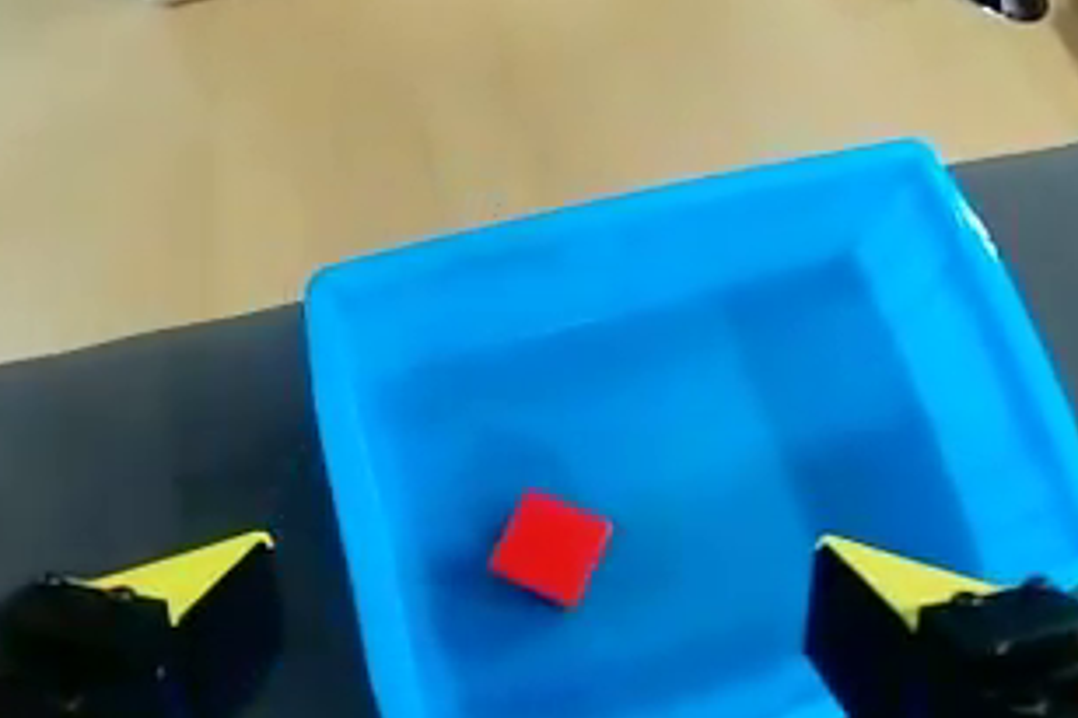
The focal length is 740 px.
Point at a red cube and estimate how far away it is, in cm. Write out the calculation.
Pixel: (551, 544)
Edge pixels: (506, 526), (594, 570)
Span in pixels = sqrt((594 - 506)^2 + (570 - 526)^2) = 98 px
Actual span: about 3.0 cm
Distance from the camera = focal length * actual span / span in pixels = 740 * 3.0 / 98 = 22.7 cm
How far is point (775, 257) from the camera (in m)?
0.278
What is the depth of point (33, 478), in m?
0.253
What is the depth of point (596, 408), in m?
0.267
